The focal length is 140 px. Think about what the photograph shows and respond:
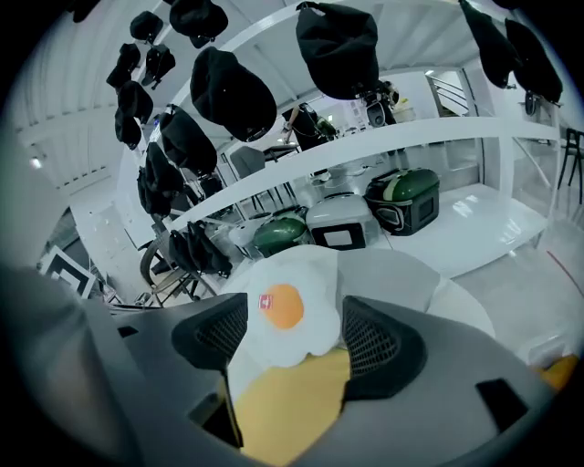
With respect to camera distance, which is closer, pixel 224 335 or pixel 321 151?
pixel 224 335

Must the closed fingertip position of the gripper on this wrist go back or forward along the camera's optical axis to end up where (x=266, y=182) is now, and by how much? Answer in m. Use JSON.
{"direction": "forward", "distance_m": 0.228}

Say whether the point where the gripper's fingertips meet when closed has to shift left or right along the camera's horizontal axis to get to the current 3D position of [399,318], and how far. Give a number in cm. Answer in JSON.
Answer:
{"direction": "right", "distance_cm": 5.5}

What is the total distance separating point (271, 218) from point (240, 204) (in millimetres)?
543

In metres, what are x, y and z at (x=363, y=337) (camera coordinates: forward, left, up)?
(0.063, -0.041, -0.064)

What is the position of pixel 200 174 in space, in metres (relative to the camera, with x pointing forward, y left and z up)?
(0.372, 0.294, 0.171)

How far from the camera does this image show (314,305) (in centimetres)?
31.8

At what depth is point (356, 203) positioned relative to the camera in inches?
20.90

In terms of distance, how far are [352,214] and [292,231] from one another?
0.266m

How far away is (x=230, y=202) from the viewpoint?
39.4cm

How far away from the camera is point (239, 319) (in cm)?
7.8

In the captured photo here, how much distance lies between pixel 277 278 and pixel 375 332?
0.366 metres

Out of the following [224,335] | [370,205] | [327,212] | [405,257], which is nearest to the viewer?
[224,335]

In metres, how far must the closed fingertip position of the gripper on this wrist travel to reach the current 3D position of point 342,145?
0.288

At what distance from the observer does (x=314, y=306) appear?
1.041 feet

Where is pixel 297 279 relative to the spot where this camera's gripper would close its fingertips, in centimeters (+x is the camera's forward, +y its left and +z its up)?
(26.5, -2.0, -8.9)

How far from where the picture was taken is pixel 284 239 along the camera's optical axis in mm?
623

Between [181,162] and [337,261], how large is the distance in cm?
56.2

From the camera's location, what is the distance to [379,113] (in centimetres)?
175.5

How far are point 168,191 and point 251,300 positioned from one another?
50.0cm

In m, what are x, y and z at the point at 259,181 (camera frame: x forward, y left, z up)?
(0.337, 0.086, 0.122)

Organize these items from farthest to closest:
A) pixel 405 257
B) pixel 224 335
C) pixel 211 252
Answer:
pixel 211 252
pixel 405 257
pixel 224 335

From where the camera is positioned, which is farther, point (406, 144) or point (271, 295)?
point (271, 295)

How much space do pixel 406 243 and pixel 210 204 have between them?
0.788 meters

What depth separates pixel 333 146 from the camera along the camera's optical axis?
10.09 inches

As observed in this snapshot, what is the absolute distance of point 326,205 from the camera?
1.965 ft

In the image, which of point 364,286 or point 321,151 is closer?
point 321,151
